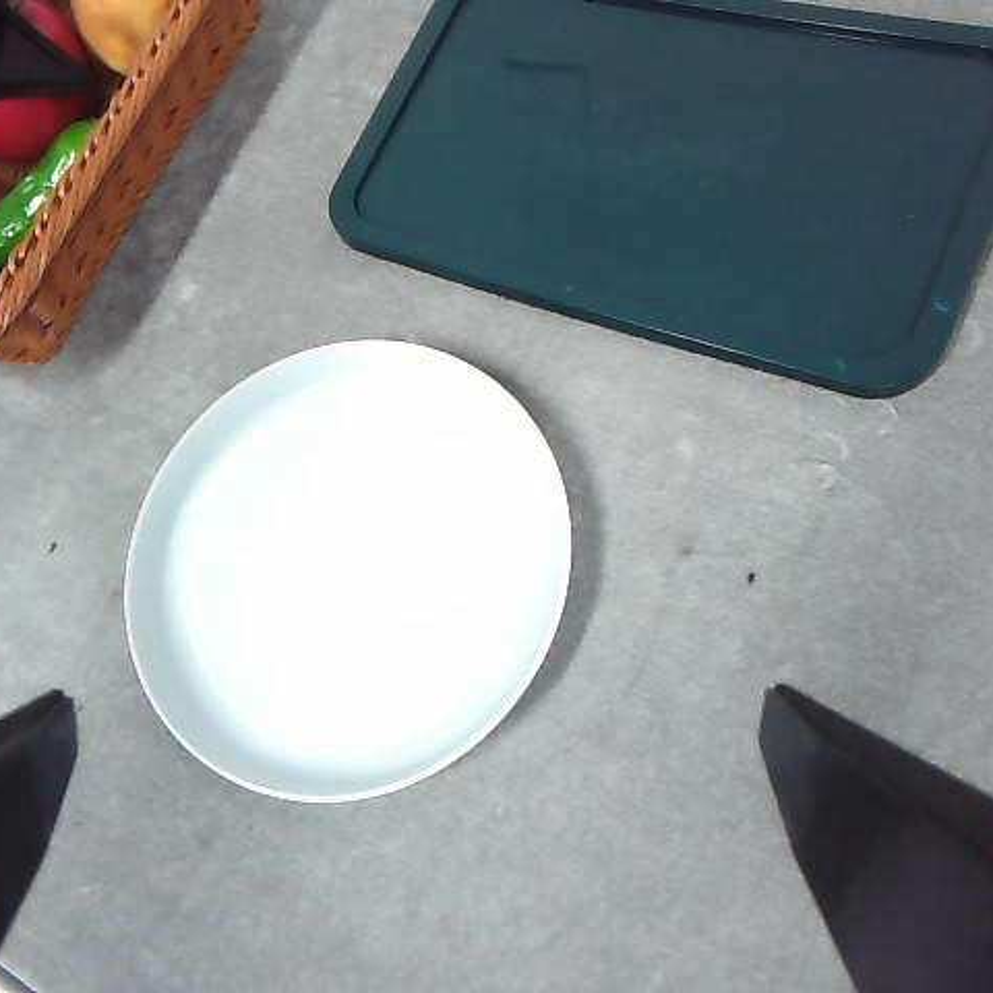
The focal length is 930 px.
Are the gripper fingertips closer than 80 centimeters to the dark green tray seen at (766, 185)?
Answer:
yes
